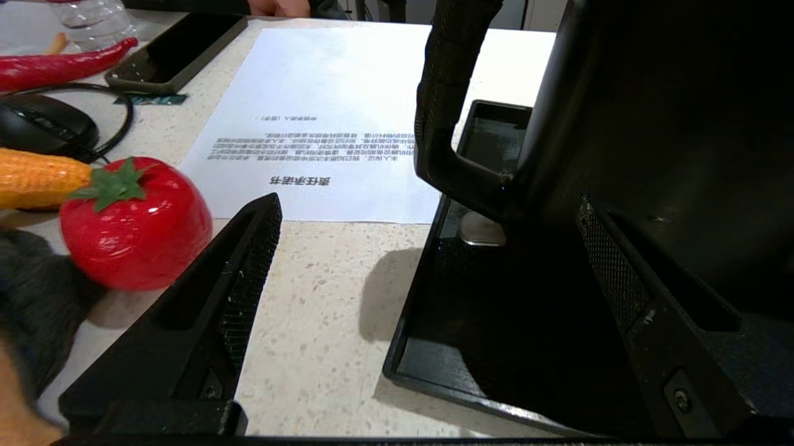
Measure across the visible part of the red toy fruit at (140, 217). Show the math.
True size ~ 7.2 cm
Opposite edges: (88, 275), (180, 173)
Apparent size = sqrt((180 - 88)**2 + (275 - 173)**2) = 137 px
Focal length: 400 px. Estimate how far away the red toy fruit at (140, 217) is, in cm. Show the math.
Depth = focal length * true size / apparent size = 400 * 7.2 / 137 = 21.0 cm
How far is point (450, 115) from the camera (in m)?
0.18
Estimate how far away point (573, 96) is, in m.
0.16
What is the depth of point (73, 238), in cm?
20.9
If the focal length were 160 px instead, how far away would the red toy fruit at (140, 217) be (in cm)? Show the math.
Depth = focal length * true size / apparent size = 160 * 7.2 / 137 = 8.4 cm
